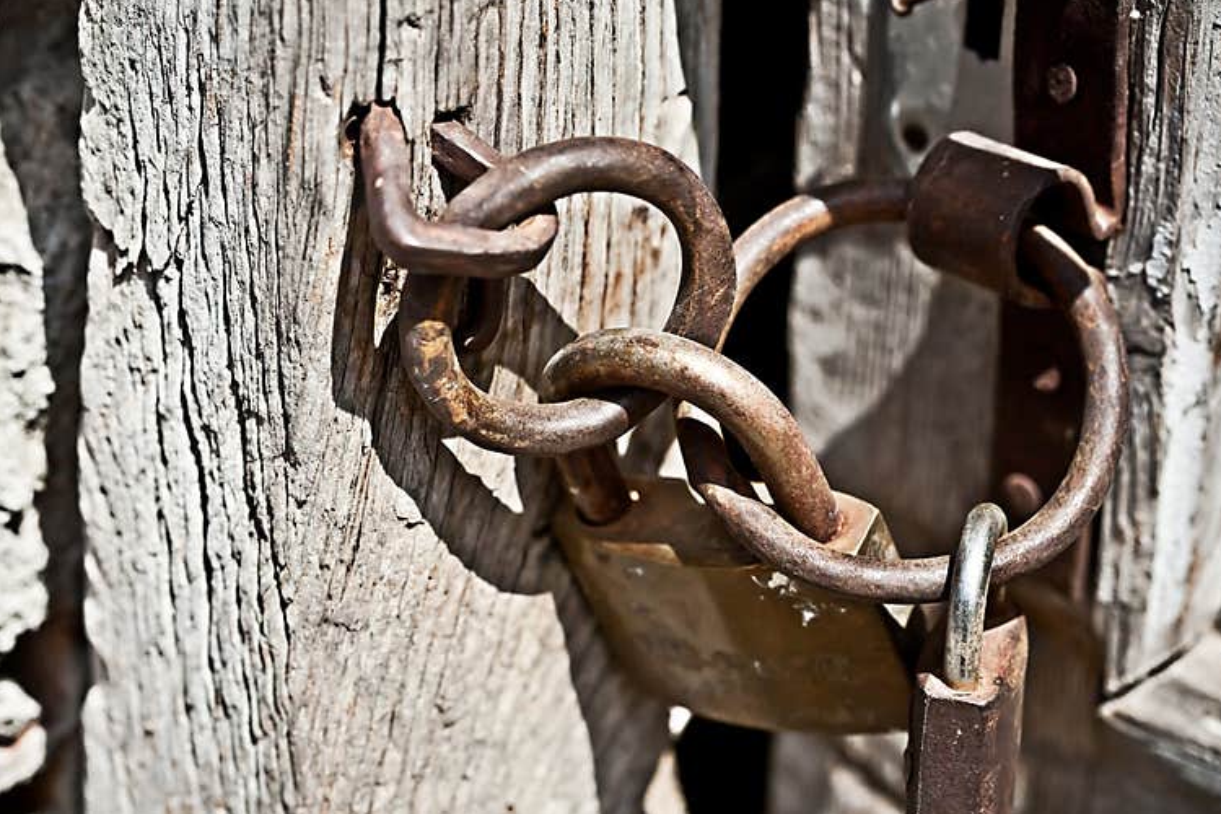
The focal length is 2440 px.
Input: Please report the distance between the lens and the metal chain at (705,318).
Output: approximately 0.43 meters
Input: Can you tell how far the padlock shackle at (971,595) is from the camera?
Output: approximately 0.41 meters
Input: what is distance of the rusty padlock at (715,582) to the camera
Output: approximately 0.45 meters
